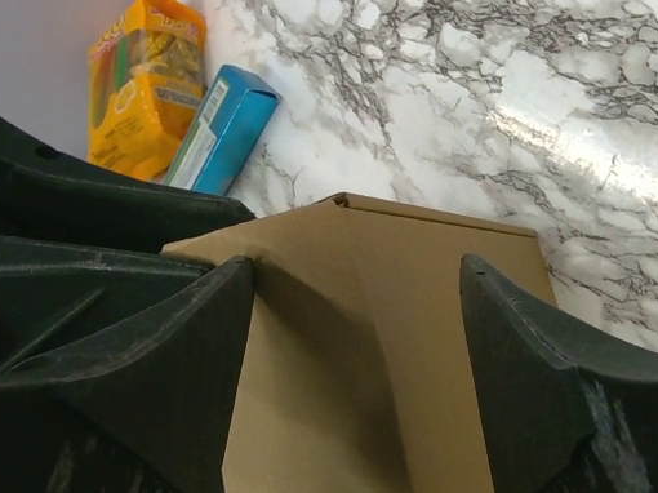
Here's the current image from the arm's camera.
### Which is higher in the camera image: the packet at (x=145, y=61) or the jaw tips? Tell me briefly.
In the camera image, the packet at (x=145, y=61) appears higher than the jaw tips.

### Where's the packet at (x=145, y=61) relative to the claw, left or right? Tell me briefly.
The packet at (x=145, y=61) lies to the gripper's left.

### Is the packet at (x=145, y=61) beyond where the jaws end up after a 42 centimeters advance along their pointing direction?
no

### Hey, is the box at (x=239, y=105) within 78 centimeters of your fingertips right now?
yes

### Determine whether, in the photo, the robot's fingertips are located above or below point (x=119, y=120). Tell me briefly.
The robot's fingertips appear below point (x=119, y=120) in the photo.

